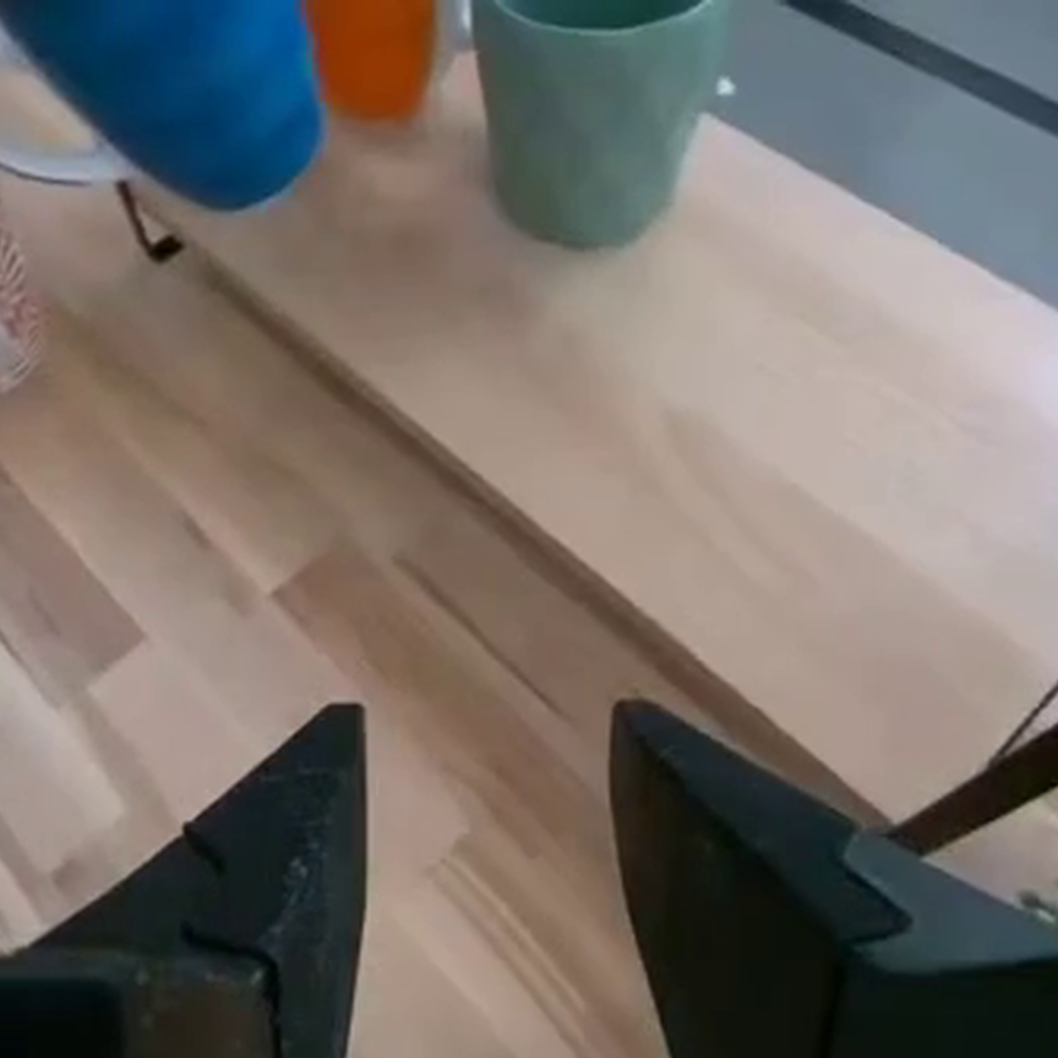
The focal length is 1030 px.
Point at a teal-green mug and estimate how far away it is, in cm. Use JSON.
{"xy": [595, 64], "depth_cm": 32.6}
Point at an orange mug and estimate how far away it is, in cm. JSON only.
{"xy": [364, 58], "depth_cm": 41.4}
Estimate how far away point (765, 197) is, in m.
0.408
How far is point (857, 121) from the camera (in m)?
1.641
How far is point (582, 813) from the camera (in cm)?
34.6
